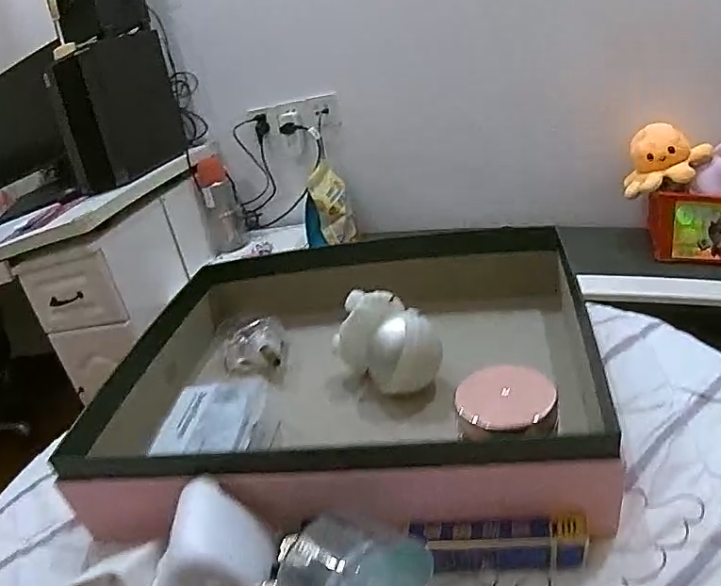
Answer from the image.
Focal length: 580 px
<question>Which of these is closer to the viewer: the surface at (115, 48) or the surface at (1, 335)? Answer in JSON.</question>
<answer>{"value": "surface at (115, 48)"}</answer>
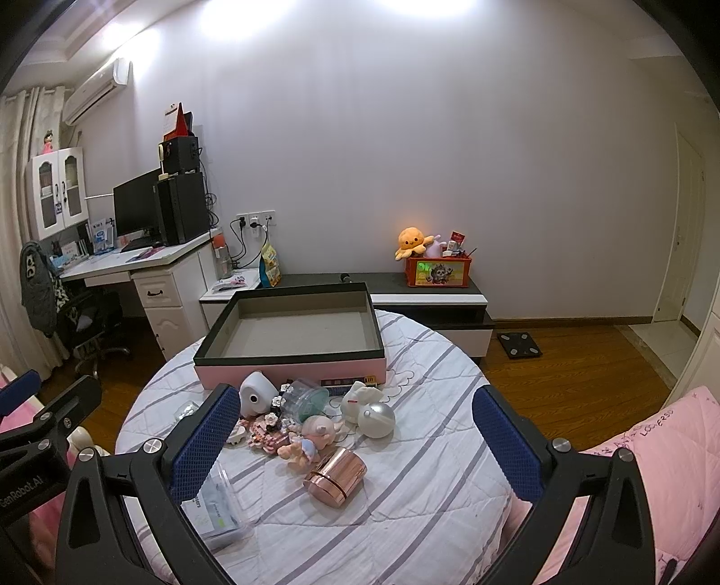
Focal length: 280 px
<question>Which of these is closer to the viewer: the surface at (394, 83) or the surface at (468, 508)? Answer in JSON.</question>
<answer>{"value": "surface at (468, 508)"}</answer>
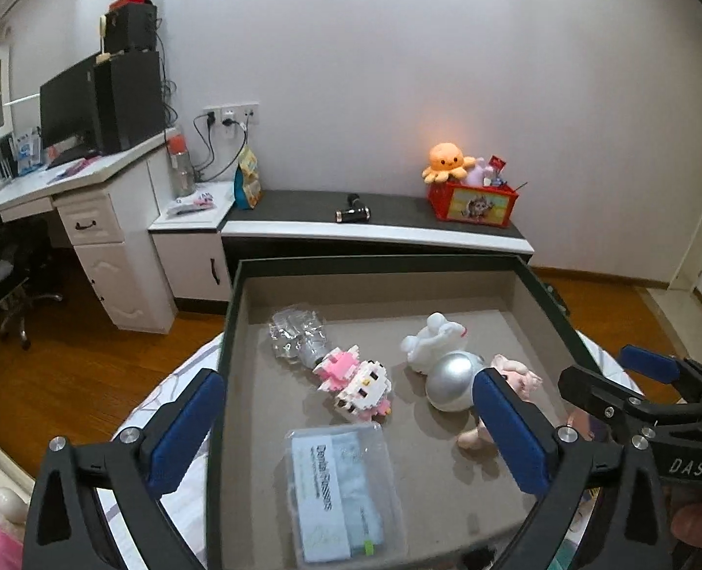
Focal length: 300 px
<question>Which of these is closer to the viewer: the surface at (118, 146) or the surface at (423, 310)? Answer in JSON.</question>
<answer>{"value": "surface at (423, 310)"}</answer>
